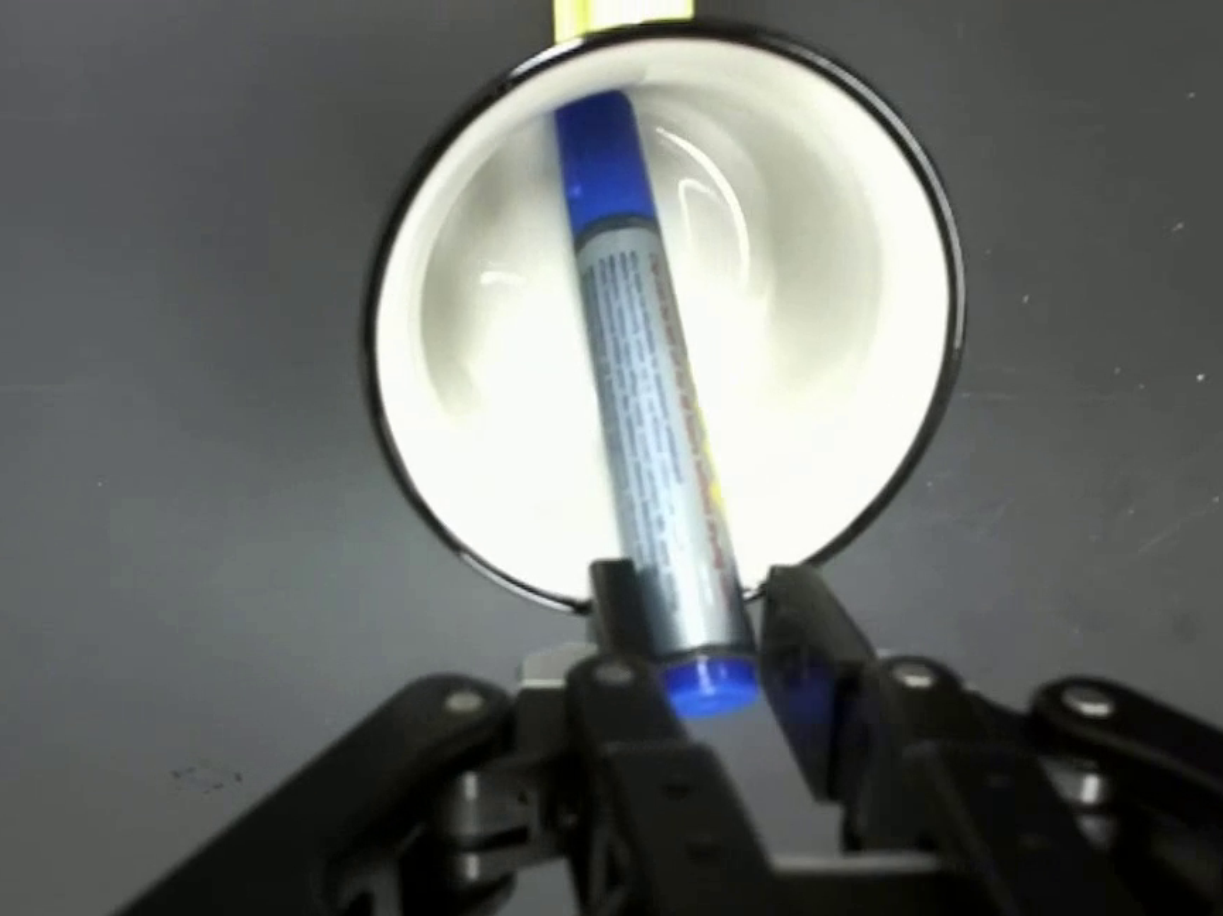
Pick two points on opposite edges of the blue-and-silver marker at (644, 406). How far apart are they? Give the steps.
Real span ≈ 1.7 cm
Opposite edges: (600, 416), (694, 395)
Apparent span = sqrt((694 - 600)^2 + (416 - 395)^2) = 96 px
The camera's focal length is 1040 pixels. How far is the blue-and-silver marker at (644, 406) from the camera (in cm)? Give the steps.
Depth = focal length * real span / apparent span = 1040 * 1.7 / 96 = 18.4 cm
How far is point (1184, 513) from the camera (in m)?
0.282
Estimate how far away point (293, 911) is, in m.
0.088
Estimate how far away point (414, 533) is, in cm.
27.5
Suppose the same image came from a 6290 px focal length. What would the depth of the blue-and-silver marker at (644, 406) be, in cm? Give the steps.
Depth = focal length * real span / apparent span = 6290 * 1.7 / 96 = 111.4 cm
